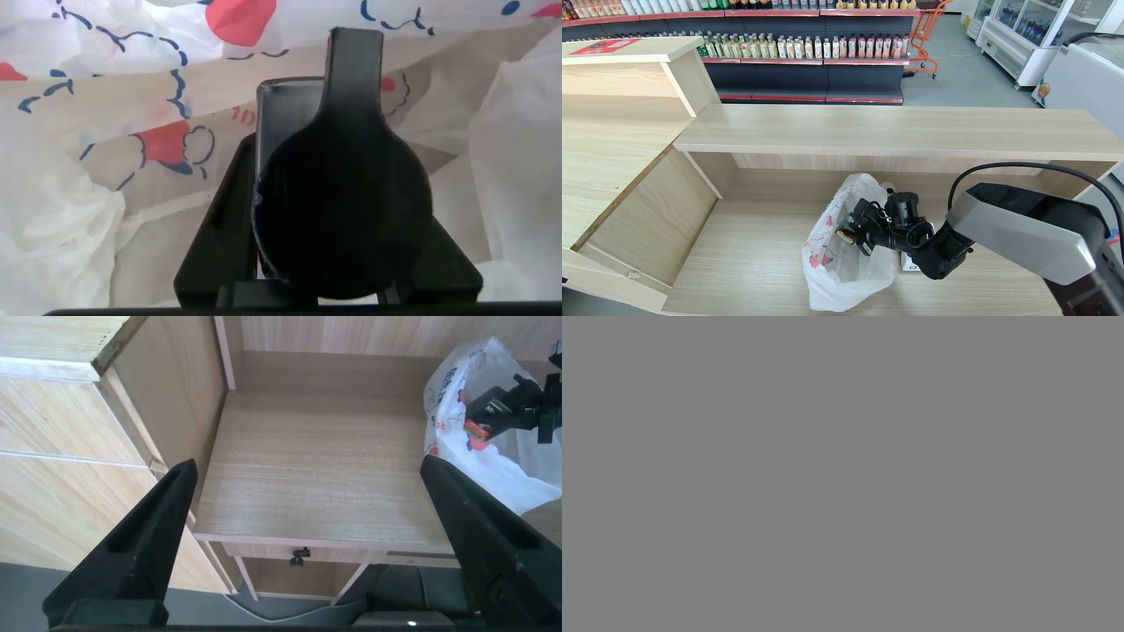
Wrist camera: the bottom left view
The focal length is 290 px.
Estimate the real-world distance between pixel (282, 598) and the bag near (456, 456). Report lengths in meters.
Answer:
Roughly 0.848 meters.
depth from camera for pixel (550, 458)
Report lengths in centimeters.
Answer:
45.2 centimeters or so.
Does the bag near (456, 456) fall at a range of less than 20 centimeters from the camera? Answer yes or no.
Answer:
No
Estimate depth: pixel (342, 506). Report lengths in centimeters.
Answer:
I'd estimate 46.6 centimeters.
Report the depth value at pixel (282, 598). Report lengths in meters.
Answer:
Roughly 1.061 meters from the viewpoint.
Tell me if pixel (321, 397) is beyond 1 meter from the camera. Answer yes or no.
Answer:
No
